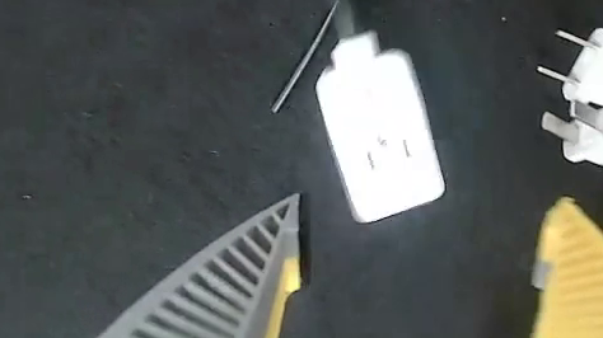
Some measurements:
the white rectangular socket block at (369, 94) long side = 60 millimetres
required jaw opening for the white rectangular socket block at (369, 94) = 33 millimetres
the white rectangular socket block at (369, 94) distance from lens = 186 millimetres
